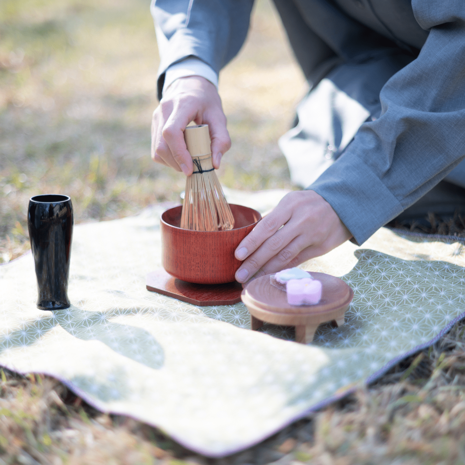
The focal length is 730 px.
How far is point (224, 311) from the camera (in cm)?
76.9
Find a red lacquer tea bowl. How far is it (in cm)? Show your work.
Pixel: (203, 247)
Edge pixels: (162, 258), (260, 218)
Size in pixels = sqrt((260 - 162)^2 + (258 - 218)^2) = 106 px
Actual size: about 11.2 cm
Distance = focal length * actual size / size in pixels = 730 * 11.2 / 106 = 77.1 cm
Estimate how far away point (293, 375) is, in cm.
63.6
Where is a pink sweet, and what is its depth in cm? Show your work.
Pixel: (303, 291)
Edge pixels: (286, 292), (321, 291)
Size in pixels = sqrt((321 - 286)^2 + (292 - 291)^2) = 35 px
Actual size: about 3.2 cm
Distance = focal length * actual size / size in pixels = 730 * 3.2 / 35 = 66.7 cm
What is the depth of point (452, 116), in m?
0.79
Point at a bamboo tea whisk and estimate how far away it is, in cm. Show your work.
Pixel: (203, 187)
Edge pixels: (195, 126), (209, 230)
Size in pixels = sqrt((209 - 195)^2 + (230 - 126)^2) = 105 px
Actual size: about 11.5 cm
Distance = focal length * actual size / size in pixels = 730 * 11.5 / 105 = 80.0 cm
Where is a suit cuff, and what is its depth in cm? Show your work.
Pixel: (357, 196)
Edge pixels: (330, 166), (383, 225)
Size in pixels = sqrt((383 - 330)^2 + (225 - 166)^2) = 79 px
Actual size: about 8.6 cm
Distance = focal length * actual size / size in pixels = 730 * 8.6 / 79 = 79.5 cm
